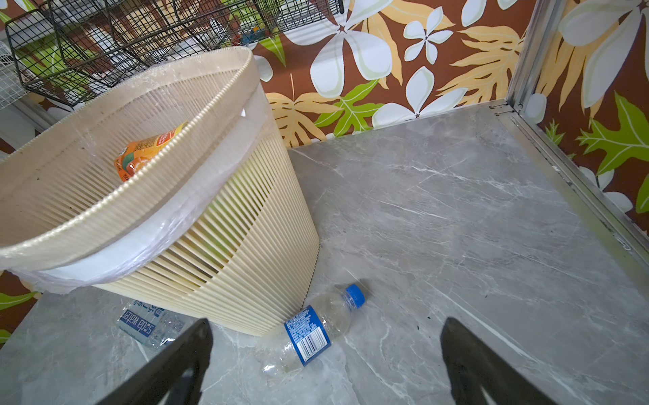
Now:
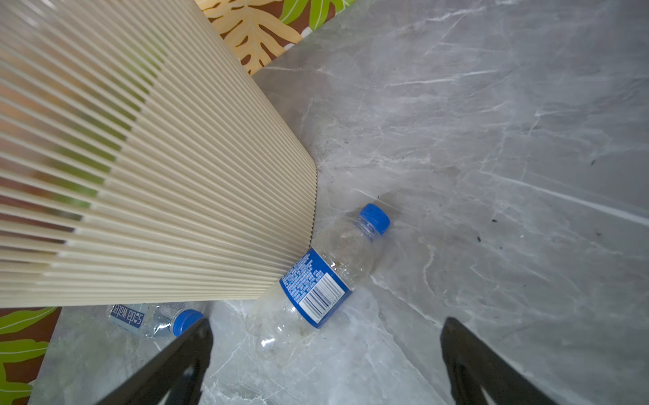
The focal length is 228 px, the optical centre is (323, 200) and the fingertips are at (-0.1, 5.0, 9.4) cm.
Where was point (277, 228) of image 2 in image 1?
[289, 285]
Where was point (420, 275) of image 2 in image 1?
[378, 344]
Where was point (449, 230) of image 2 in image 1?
[401, 316]
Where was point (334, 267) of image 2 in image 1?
[324, 324]
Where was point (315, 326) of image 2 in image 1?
[303, 363]
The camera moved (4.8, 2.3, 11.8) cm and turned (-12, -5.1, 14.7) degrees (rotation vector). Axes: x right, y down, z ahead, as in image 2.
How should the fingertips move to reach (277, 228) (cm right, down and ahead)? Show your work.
In image 1: (289, 285)
Lens distortion: small
Without the rotation = (289, 285) rotated by (12, 5.1, -14.7) degrees = (326, 237)
Parallax in x = 326 - 277 = 49 px
Pixels from centre = 326 - 323 = 3 px
Depth = (focal length × move right - pixels from centre × move ahead) / parallax = (228 × 4.8 - 3 × 11.8) / 49 = (1094.4 - 35.4) / 49 = 1059 / 49 = 21.6 cm
Right of the camera ≈ -4.3 cm
Down from the camera ≈ 2.4 cm
From the fingertips = (right, down, depth) - fingertips = (-4.3, 2.4, 21.6) - (-0.1, 5.0, 9.4) = (-4.2, -2.6, 12.2) cm
Between the fingers? no
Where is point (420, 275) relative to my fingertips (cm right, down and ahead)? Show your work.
In image 1: (378, 344)
Lens distortion: small
Without the rotation = (378, 344) rotated by (12, 5.1, -14.7) degrees = (421, 269)
Parallax in y = 269 - 275 = -6 px, too small to triangulate
Depth by eye ≈ 20.9 cm
Right of the camera ≈ 8.9 cm
Down from the camera ≈ 6.5 cm
From the fingertips = (right, down, depth) - fingertips = (8.9, 6.5, 20.9) - (-0.1, 5.0, 9.4) = (9.0, 1.5, 11.5) cm
Between the fingers? no
